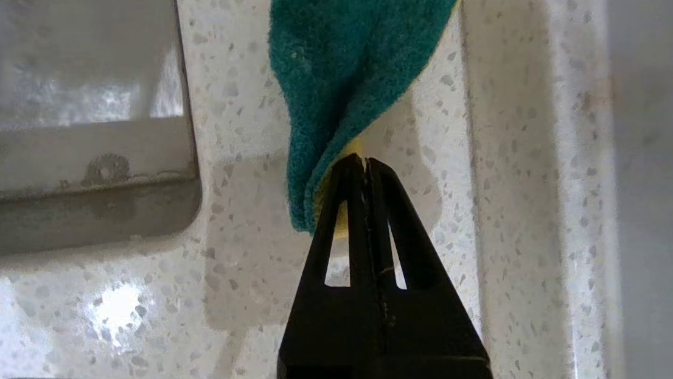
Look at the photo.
The camera sees the point at (120, 315) at a depth of thirteen centimetres.
The camera sees the point at (280, 135) at a depth of fourteen centimetres.
The camera sees the point at (402, 113) at a depth of fifteen centimetres.
The camera sees the point at (549, 331) at a depth of thirteen centimetres.
The camera sees the point at (614, 181) at a depth of twelve centimetres.
The camera sees the point at (527, 337) at a depth of fourteen centimetres.
From the lens, the point at (392, 213) is about eleven centimetres away.
